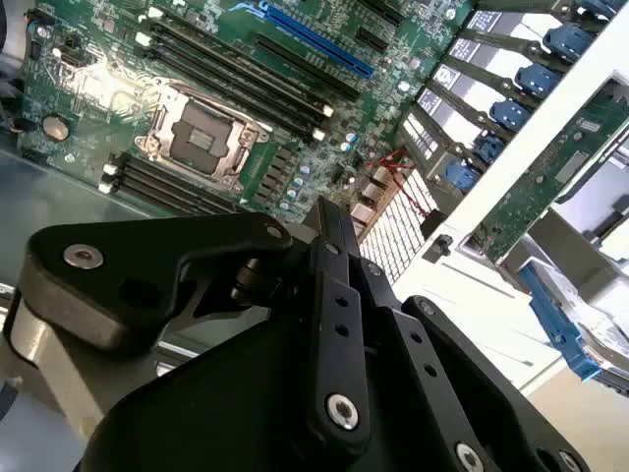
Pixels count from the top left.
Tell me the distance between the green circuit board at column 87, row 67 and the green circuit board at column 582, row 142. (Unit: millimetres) 391 millimetres
